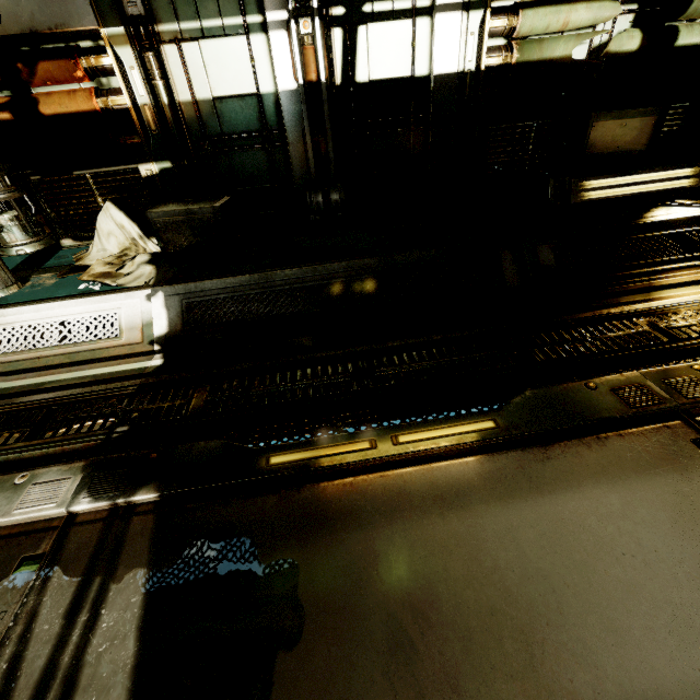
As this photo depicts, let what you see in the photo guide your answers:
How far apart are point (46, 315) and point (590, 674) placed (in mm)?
4358

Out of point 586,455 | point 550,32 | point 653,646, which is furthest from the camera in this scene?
point 550,32

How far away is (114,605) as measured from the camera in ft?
5.08

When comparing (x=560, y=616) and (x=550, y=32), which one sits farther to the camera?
(x=550, y=32)

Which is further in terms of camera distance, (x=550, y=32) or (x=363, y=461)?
(x=550, y=32)

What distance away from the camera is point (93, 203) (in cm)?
440

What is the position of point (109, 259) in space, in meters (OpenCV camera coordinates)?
(-2.58, -0.97, 3.76)

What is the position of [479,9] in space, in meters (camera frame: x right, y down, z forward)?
(1.41, -3.71, 3.81)

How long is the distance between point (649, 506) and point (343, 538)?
1480 mm

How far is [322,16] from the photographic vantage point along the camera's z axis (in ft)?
12.2

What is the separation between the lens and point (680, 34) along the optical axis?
13.7 feet

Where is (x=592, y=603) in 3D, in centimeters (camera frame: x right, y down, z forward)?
(97, 101, 140)

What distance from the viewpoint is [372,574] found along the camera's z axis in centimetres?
156

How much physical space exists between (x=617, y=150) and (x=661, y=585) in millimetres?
4438

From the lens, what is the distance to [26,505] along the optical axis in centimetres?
195

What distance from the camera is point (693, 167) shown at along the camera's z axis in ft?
13.1

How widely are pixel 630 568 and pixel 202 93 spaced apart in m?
5.35

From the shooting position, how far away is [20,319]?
3174 mm

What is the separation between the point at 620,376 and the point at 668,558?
3.92 ft

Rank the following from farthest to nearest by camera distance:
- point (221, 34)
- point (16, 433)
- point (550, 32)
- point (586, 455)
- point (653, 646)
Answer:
point (550, 32) → point (221, 34) → point (16, 433) → point (586, 455) → point (653, 646)

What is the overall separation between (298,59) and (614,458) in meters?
4.54

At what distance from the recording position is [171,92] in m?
3.91

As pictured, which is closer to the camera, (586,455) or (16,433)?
(586,455)
